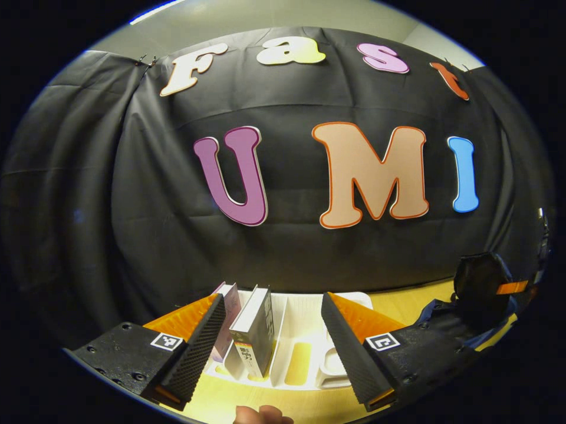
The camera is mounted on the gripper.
distance from camera to the spot at pixel (199, 168) ... 23.0 inches.
est. distance the spot at pixel (199, 168) to the spot at pixel (349, 227) ... 20.8 inches.
distance the spot at pixel (150, 288) to the spot at pixel (315, 252) ... 26.5 inches.
the spot at pixel (325, 217) depth (from camera) ... 20.0 inches.
the spot at pixel (150, 288) camera range ... 22.3 inches.
range to the spot at pixel (325, 165) ... 19.5 inches.
depth reading for the spot at pixel (387, 281) ... 22.1 inches.
range to the spot at pixel (315, 252) ... 22.5 inches.
